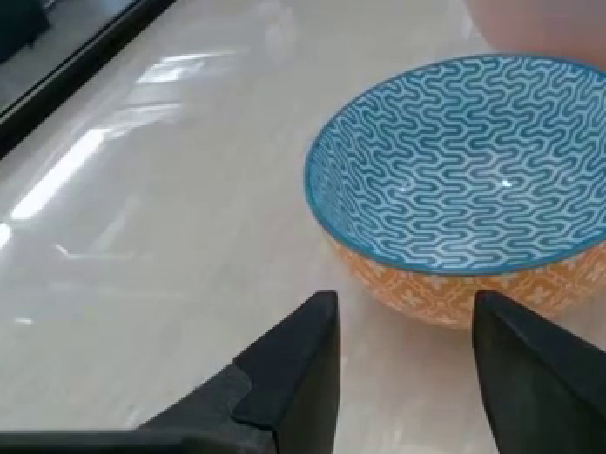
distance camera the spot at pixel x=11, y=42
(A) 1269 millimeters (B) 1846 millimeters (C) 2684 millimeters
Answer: (C) 2684 millimeters
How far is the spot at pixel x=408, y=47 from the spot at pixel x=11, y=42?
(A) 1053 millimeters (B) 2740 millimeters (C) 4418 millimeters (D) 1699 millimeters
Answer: (B) 2740 millimeters
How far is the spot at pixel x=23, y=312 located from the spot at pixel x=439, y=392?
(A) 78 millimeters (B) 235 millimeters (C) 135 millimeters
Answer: (B) 235 millimeters
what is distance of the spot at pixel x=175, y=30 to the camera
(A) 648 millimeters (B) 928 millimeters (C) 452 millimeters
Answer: (A) 648 millimeters
